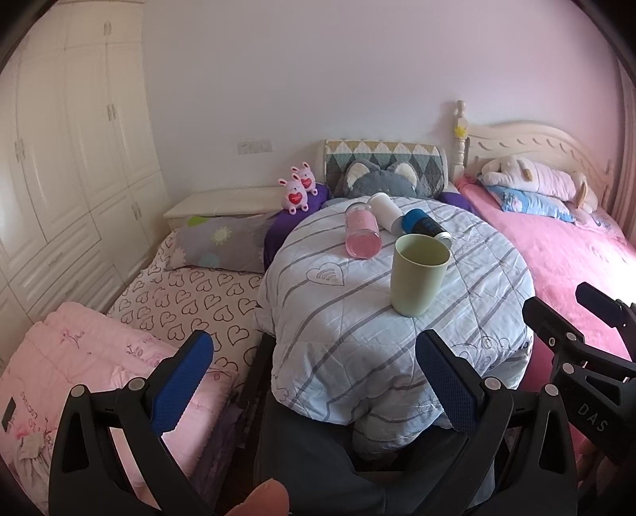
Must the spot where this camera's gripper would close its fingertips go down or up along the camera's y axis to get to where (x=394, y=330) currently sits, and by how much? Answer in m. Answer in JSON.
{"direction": "down", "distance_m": 0.062}

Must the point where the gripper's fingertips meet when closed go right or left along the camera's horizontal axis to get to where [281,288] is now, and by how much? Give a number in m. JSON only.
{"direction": "left", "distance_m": 0.057}

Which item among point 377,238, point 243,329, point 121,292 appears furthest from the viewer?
point 121,292

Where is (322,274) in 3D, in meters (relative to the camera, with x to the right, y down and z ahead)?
(0.017, 0.025, 0.430)

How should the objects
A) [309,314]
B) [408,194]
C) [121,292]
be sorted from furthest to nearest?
[121,292], [408,194], [309,314]

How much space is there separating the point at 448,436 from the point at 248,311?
0.838 m

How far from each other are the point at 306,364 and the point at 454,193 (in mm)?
1201

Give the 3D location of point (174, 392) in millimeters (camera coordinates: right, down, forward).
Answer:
(-53, 50, 73)

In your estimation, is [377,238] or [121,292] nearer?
[377,238]

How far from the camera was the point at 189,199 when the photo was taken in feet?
5.613

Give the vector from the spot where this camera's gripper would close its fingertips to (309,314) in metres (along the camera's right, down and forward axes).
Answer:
(-0.004, 0.047, 0.241)

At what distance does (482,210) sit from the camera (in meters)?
0.958

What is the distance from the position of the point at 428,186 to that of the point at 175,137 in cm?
184.1

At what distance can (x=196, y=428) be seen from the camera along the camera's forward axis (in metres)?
0.433

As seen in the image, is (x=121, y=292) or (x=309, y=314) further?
(x=121, y=292)

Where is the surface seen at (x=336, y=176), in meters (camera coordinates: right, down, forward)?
(0.127, -0.460, 1.278)

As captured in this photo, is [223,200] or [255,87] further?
[223,200]

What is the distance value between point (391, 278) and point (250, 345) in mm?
669

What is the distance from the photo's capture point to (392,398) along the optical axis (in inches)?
12.83

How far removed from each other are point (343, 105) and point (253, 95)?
585mm

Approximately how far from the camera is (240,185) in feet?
5.581

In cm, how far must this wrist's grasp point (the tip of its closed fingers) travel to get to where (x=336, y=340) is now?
22.2

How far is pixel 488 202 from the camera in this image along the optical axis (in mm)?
1013

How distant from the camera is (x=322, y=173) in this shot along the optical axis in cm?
129.9

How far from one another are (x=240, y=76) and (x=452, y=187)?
4.881 feet

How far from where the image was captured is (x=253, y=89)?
126.3cm

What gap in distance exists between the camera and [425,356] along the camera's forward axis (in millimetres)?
101
